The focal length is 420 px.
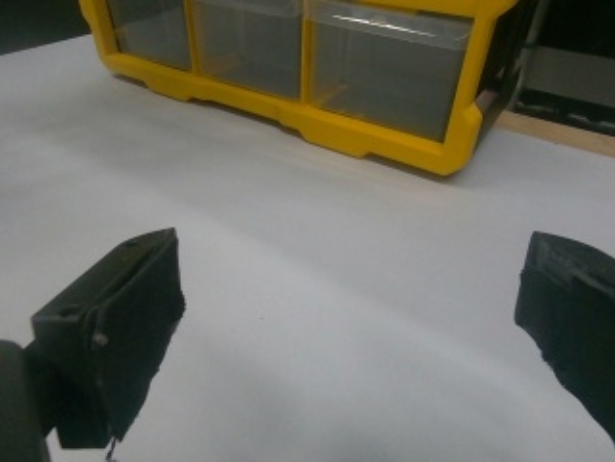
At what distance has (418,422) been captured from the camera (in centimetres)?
16.6

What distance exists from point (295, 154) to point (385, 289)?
15.0 centimetres

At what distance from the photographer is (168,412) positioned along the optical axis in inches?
6.57

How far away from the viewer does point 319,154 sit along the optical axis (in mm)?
330

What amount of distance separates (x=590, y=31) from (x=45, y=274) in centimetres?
166.2

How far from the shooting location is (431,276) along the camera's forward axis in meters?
0.228

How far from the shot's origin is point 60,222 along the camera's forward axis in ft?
0.848

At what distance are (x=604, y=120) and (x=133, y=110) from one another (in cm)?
162.8

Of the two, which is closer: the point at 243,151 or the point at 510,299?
the point at 510,299

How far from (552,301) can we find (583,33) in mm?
1653

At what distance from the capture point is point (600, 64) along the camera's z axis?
1361 millimetres

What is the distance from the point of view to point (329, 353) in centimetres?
19.0

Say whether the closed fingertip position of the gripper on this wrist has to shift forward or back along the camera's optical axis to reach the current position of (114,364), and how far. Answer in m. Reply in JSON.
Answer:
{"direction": "back", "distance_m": 0.045}

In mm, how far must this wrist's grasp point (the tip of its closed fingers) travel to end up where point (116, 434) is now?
65

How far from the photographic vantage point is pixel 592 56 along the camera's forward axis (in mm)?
1362

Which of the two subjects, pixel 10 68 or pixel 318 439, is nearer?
pixel 318 439

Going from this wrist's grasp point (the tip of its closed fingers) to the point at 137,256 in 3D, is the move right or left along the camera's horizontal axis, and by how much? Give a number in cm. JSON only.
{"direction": "left", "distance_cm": 4.1}

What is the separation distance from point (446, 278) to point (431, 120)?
0.119 metres

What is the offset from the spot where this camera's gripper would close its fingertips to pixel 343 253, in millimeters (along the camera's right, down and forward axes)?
(12, 6, 130)

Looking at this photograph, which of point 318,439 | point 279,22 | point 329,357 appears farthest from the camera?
point 279,22

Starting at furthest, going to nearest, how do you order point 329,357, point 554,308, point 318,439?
point 329,357 > point 318,439 > point 554,308

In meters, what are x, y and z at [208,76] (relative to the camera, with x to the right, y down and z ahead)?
(-0.091, -0.143, 0.384)

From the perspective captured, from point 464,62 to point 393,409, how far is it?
0.200 meters

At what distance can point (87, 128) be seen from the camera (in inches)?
14.14

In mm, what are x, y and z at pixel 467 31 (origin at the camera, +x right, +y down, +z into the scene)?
(93, -116, 242)

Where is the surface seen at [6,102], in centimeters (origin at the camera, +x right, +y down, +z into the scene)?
(-28.7, -12.2, 39.5)

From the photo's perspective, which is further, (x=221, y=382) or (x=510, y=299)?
(x=510, y=299)
